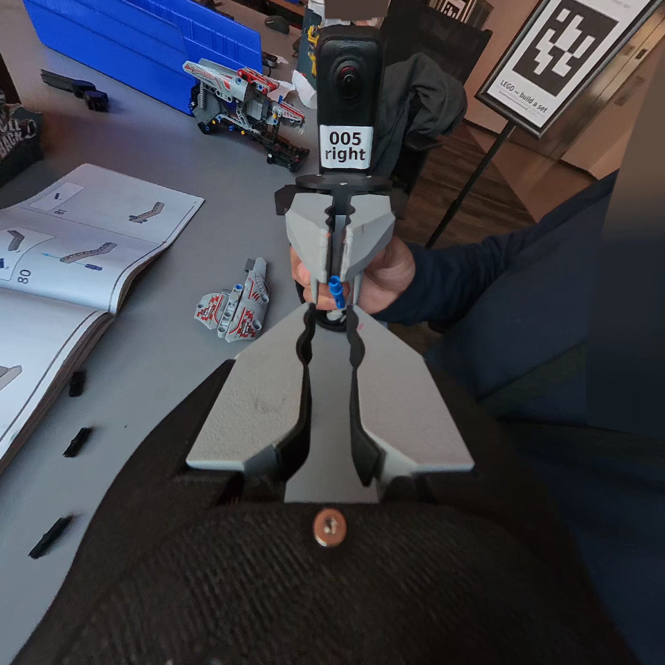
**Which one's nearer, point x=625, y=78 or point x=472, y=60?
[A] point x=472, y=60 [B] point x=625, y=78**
[A]

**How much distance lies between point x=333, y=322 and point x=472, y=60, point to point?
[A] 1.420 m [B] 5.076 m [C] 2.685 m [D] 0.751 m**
[A]

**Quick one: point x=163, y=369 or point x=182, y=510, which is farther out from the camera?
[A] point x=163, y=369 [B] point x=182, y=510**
[A]

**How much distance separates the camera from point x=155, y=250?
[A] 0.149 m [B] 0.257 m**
[B]

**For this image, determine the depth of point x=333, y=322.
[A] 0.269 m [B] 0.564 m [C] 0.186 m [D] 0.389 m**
[A]

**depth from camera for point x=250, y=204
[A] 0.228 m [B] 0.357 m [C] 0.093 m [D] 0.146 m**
[B]

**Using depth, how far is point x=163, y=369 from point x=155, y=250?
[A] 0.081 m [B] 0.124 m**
[B]

